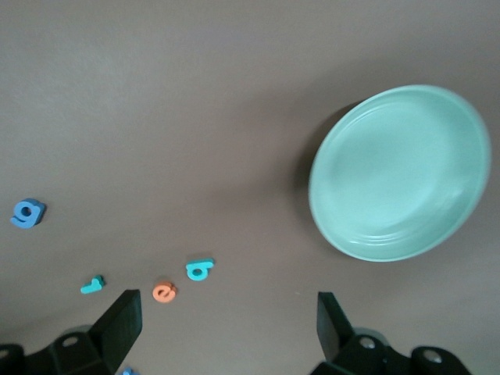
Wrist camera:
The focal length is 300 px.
Operator: left/right + up/down from the gripper axis to the blue plate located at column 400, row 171
[meters]
Robot: 0.182 right and 0.058 up
Operator: Measured only along the gripper's pointing direction, how far away from the fingertips is the blue plate, in meters?
Robot: 0.186
